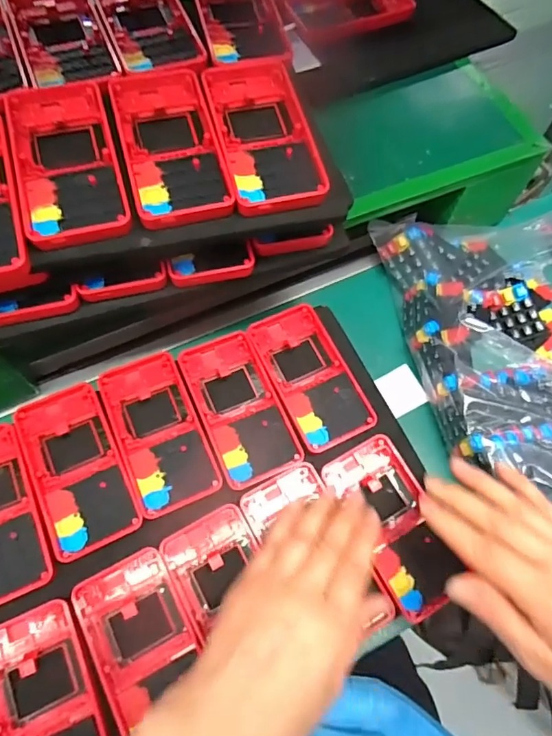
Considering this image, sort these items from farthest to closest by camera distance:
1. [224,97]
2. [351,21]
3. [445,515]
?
[351,21], [224,97], [445,515]

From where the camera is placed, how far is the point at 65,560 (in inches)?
13.10

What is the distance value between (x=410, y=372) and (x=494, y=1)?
0.735 metres

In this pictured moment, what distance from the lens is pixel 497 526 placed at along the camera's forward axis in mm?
295

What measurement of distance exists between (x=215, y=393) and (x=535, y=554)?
0.812 feet

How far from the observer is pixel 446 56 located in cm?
50.4

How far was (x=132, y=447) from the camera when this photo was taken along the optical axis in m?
0.372

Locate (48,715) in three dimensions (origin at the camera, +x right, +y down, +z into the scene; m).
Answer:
(-0.143, 0.219, 0.309)

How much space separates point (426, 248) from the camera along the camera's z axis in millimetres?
481

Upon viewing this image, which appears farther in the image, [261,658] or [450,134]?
[450,134]

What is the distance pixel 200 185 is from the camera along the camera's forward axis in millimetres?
322

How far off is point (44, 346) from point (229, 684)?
1.063ft

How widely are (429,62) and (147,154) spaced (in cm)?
34.2

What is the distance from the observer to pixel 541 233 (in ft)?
1.716

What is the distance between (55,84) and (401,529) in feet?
1.349

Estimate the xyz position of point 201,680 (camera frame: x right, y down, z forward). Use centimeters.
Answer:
(-3.9, 16.2, 25.4)

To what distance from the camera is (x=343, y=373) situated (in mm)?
403

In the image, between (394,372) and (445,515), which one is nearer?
(445,515)

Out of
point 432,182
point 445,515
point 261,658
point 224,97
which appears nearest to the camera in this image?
point 261,658

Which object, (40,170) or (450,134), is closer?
(40,170)

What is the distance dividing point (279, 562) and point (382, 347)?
24.8 cm

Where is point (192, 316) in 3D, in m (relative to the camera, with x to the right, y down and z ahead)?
(-0.084, -0.051, 0.493)

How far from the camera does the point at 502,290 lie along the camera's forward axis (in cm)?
48.1
